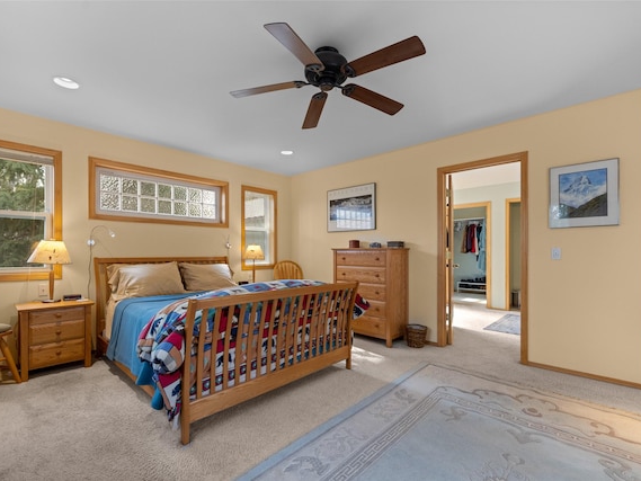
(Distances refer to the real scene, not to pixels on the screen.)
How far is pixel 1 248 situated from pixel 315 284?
3100mm

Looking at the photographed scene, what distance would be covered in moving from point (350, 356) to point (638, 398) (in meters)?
2.29

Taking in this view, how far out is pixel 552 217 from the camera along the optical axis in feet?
10.3

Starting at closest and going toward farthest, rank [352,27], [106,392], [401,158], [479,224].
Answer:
[352,27], [106,392], [401,158], [479,224]

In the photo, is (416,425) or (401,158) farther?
(401,158)

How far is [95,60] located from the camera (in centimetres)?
220

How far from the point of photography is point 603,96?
286 centimetres

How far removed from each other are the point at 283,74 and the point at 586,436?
3206mm

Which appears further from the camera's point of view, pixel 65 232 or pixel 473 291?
pixel 473 291

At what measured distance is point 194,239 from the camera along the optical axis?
4.38 m

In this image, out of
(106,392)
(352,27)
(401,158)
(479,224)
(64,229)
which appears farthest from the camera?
(479,224)

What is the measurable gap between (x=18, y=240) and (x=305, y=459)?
345 centimetres

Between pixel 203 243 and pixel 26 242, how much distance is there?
1.88 metres

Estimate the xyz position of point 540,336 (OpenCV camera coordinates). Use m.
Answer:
(2.17, 0.95, 3.22)

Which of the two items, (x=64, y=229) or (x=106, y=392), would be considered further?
(x=64, y=229)

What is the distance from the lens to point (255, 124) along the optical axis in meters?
3.39

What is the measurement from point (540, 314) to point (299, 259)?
350 cm

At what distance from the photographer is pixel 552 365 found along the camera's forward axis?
3.15 metres

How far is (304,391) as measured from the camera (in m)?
2.60

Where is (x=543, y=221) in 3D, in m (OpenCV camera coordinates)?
(2.19, -0.19, 3.21)

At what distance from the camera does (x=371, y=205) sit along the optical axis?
4.64m

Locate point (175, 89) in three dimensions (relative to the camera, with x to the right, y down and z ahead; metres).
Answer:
(-1.22, -1.27, 2.62)

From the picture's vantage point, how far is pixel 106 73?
93.1 inches
